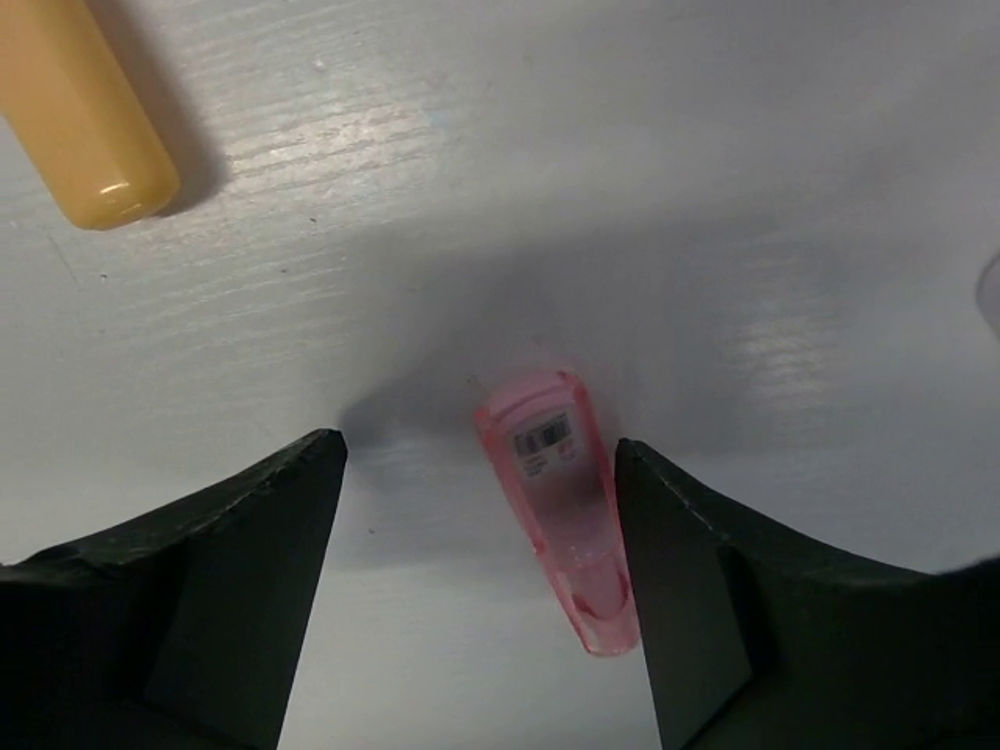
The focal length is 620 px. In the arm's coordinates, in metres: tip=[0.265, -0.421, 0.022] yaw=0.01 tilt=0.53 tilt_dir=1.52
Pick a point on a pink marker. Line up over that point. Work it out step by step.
Pink marker: pixel (539, 436)
Where the gripper would land: (475, 443)
Error right in the picture: about 0.015 m
Error up in the picture: about 0.005 m
Picture right, in the arm's axes = (cos(yaw), sin(yaw)) = (cos(0.01), sin(0.01)) = (1.000, 0.010)
Picture up, in the arm's axes = (-sin(yaw), cos(yaw)) = (-0.010, 1.000)
Move = error right * picture right + error up * picture up = 0.015 * (1.000, 0.010) + 0.005 * (-0.010, 1.000) = (0.015, 0.005) m
Target = tip + move = (0.265, -0.421) + (0.015, 0.005) = (0.280, -0.416) m
Distance to move = sqrt(0.015^2 + 0.005^2) = 0.016 m
Already lined up (within 0.02 m)? 0.016 < 0.02, so yes
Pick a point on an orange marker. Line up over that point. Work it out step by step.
Orange marker: pixel (78, 117)
Where the gripper would land: (475, 443)
Error right in the picture: about -0.071 m
Error up in the picture: about 0.074 m
Picture right, in the arm's axes = (cos(yaw), sin(yaw)) = (cos(0.01), sin(0.01)) = (1.000, 0.010)
Picture up, in the arm's axes = (-sin(yaw), cos(yaw)) = (-0.010, 1.000)
Move = error right * picture right + error up * picture up = -0.071 * (1.000, 0.010) + 0.074 * (-0.010, 1.000) = (-0.072, 0.073) m
Target = tip + move = (0.265, -0.421) + (-0.072, 0.073) = (0.193, -0.348) m
Distance to move = sqrt((-0.072)^2 + 0.073^2) = 0.103 m
Already lined up (within 0.02 m)? 0.103 >= 0.02, so no
